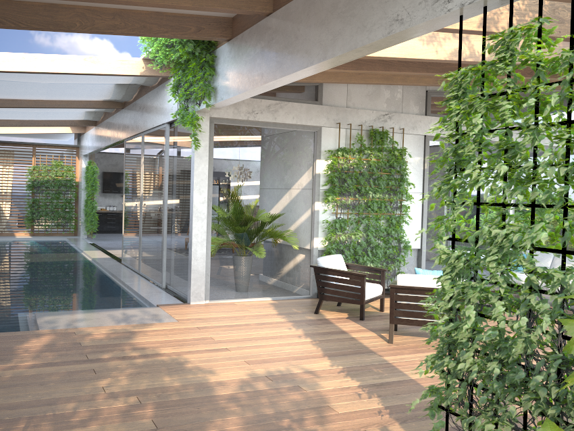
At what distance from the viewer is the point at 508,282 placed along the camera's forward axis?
3.35 metres

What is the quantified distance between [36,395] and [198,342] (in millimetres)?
2043

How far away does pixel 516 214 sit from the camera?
3.30 metres

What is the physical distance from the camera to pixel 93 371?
5152mm

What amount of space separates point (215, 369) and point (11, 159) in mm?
16884

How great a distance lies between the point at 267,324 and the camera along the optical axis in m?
7.27

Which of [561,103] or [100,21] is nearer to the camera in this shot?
[561,103]

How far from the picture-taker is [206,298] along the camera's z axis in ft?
28.0

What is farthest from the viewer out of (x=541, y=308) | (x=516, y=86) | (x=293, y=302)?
(x=293, y=302)

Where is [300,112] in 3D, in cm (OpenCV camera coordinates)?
(20, -156, 904)

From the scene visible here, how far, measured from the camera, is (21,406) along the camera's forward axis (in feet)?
14.0

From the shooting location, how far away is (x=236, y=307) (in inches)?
328

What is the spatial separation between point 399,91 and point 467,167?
265 inches

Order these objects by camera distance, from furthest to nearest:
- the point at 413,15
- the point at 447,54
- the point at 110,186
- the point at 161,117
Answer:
the point at 110,186, the point at 161,117, the point at 447,54, the point at 413,15

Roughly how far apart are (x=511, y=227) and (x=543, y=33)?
1.06 meters

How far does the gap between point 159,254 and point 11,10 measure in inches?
194

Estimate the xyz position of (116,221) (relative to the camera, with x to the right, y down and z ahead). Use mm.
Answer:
(-6369, 214, 22197)

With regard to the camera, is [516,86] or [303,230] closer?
[516,86]

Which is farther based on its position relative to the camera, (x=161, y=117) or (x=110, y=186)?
(x=110, y=186)

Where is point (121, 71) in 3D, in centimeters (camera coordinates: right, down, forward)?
(-254, -222, 911)

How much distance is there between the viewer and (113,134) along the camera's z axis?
14.4m

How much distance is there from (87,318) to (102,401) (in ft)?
10.0

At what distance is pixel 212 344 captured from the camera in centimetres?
623
